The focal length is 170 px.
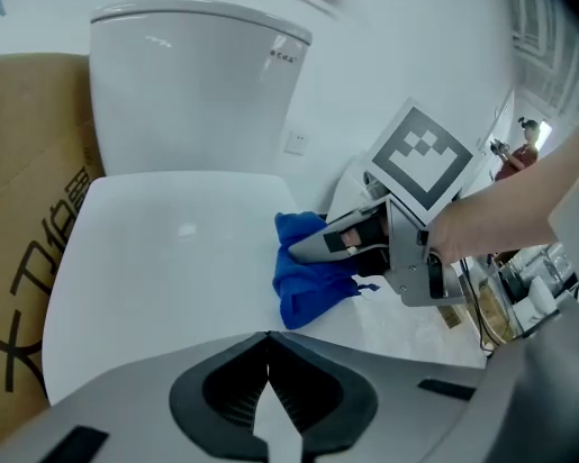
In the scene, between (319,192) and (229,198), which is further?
(319,192)

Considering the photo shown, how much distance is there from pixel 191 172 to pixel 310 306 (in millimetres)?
286

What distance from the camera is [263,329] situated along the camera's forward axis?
0.152 metres

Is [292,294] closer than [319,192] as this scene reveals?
Yes

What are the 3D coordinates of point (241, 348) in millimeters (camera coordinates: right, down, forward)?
(-25, 63, 76)

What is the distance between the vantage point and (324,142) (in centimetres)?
68.0

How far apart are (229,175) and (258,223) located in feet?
0.402

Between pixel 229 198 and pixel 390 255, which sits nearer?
pixel 390 255

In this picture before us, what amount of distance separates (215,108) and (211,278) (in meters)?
0.276

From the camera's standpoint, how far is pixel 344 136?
0.697m

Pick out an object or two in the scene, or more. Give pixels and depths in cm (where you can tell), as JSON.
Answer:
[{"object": "tank", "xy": [190, 92]}, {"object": "wall socket", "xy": [299, 139], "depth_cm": 62.8}, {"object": "cloth", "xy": [304, 279], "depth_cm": 16.9}]

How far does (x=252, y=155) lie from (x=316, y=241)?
0.259m

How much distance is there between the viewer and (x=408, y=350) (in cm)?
64.2

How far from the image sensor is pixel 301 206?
902 mm

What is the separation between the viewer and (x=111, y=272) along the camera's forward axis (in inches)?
4.77

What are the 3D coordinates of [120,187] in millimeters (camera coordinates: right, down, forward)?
(-261, -78, 190)

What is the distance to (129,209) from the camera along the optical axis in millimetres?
176

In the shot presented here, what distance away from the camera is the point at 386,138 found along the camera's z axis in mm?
105
